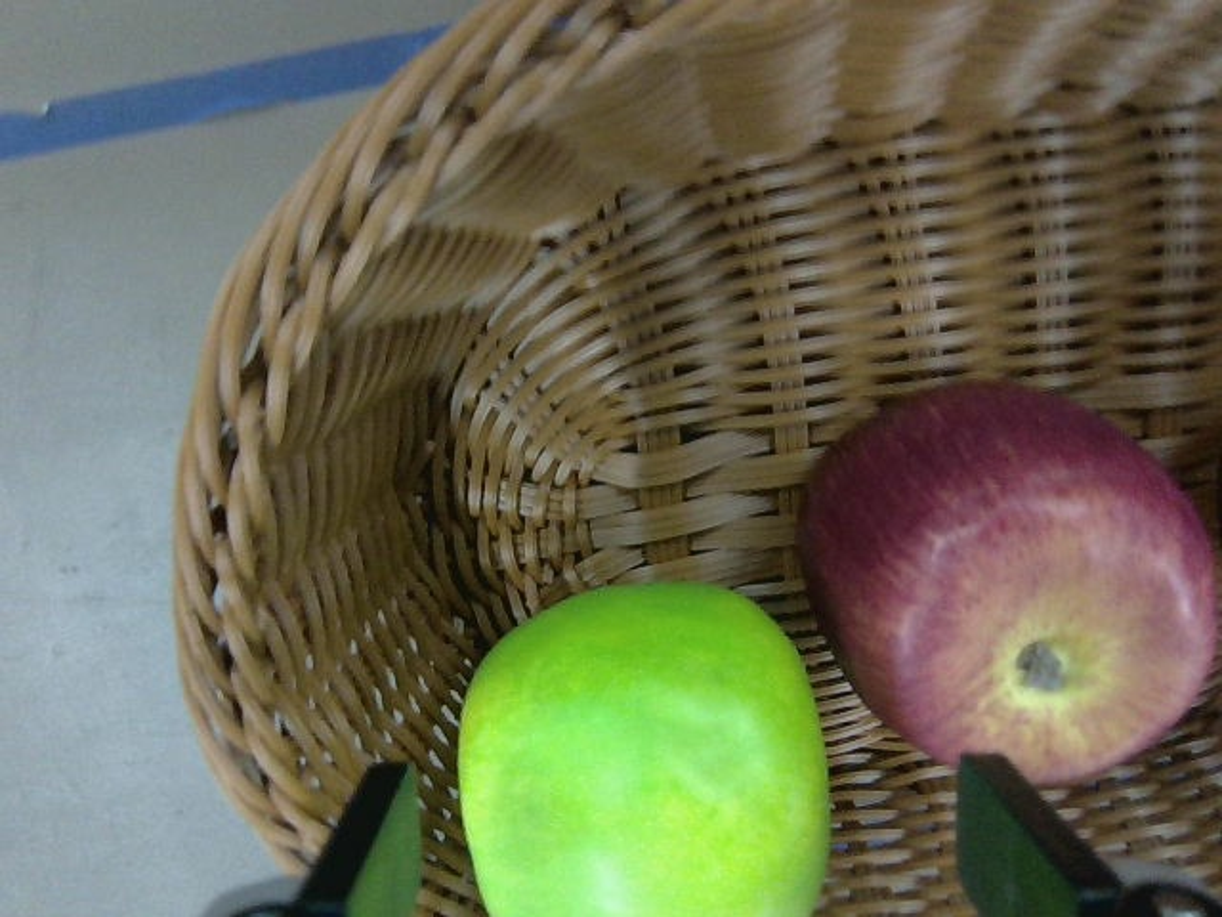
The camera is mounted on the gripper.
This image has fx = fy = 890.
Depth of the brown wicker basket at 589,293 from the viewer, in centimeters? approximately 19.9 centimetres
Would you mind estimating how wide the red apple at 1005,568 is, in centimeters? approximately 7.0 centimetres
